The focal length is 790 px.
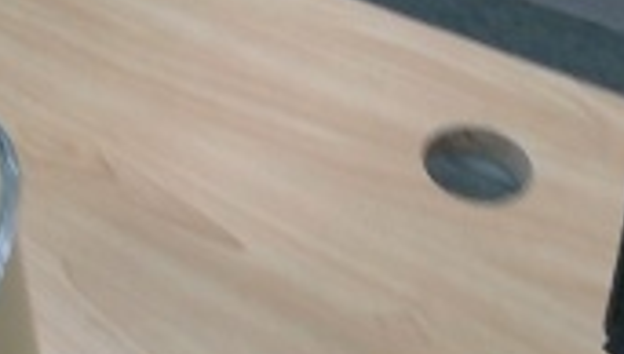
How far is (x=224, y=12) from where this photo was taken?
45.0cm

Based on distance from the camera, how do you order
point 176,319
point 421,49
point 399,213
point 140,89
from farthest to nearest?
point 421,49 → point 140,89 → point 399,213 → point 176,319

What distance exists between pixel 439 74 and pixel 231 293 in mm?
174

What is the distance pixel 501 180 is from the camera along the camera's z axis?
378 millimetres

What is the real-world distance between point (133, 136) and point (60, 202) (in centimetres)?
5.2

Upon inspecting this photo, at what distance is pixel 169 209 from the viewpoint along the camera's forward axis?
1.144 feet

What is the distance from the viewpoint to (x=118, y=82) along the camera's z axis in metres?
0.404

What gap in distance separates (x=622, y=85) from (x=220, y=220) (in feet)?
3.844

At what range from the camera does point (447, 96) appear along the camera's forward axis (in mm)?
413

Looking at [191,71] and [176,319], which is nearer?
[176,319]

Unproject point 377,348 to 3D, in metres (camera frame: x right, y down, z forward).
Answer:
(0.024, 0.065, 0.311)

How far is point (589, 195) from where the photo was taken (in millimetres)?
375

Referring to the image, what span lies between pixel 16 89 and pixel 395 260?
21.2 centimetres

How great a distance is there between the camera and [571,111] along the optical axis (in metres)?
0.412

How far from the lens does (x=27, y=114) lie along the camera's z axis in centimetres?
38.2

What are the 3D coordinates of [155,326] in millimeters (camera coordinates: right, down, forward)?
(-62, 59, 309)

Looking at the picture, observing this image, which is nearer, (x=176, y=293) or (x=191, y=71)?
(x=176, y=293)

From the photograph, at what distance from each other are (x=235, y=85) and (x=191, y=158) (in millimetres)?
56

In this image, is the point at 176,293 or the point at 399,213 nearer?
the point at 176,293

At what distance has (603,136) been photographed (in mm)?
401

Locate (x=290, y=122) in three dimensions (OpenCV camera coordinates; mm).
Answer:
(-12, -27, 393)

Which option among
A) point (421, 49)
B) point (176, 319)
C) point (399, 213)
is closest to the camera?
point (176, 319)

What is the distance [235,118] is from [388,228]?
0.313 ft
